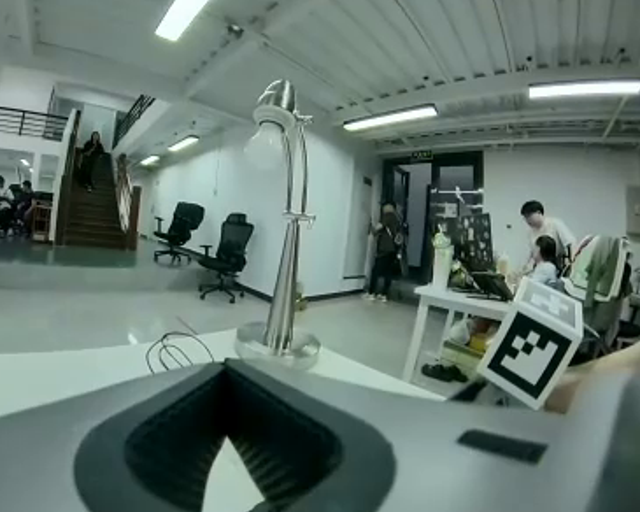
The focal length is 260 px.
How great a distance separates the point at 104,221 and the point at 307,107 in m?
4.233

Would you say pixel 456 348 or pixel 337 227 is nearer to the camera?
pixel 456 348

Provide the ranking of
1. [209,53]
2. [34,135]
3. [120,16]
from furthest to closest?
[34,135] > [209,53] > [120,16]

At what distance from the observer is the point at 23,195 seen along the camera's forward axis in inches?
115.07

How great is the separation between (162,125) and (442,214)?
5.552m

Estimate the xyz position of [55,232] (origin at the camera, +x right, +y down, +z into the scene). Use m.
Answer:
(-4.379, -0.322, 2.977)

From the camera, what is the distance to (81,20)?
4.104 feet

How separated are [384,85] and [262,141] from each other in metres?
3.645

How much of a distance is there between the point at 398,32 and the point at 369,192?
3245mm

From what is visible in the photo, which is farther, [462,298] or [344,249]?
[344,249]

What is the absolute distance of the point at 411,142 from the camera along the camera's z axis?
4.968 m

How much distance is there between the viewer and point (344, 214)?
4614mm

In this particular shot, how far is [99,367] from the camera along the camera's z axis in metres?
0.260

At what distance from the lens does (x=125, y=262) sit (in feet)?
10.321

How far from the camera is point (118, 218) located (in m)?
4.106

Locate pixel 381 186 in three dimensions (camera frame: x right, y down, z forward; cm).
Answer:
(132.0, -141.9, 567.4)

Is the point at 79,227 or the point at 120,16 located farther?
the point at 79,227

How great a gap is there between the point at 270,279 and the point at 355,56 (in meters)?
2.975

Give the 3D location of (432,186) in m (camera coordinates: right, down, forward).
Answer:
(2.297, -1.330, 5.409)

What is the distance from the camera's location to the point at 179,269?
3443 mm

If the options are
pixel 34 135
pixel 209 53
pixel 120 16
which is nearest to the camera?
pixel 120 16

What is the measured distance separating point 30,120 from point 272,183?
5.629 m

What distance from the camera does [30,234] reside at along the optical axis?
293.2 cm
